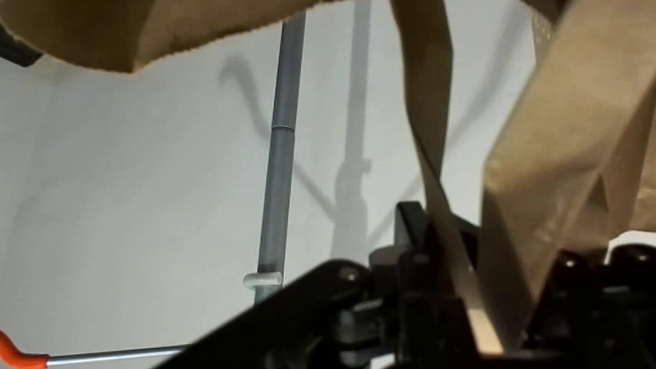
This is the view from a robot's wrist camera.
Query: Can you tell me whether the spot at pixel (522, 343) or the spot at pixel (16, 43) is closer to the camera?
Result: The spot at pixel (522, 343).
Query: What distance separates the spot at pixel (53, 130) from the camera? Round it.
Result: 61 inches.
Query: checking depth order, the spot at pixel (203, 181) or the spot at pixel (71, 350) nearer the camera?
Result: The spot at pixel (203, 181).
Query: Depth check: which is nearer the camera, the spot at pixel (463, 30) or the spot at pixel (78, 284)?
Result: The spot at pixel (463, 30).
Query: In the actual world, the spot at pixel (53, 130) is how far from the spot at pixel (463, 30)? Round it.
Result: 52 inches.
